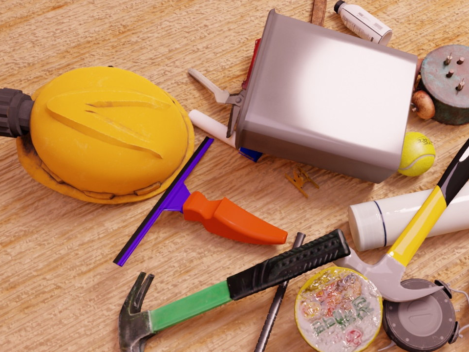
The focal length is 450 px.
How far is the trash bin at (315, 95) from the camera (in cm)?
64.3
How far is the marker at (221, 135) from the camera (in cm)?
71.0
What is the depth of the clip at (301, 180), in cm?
66.6
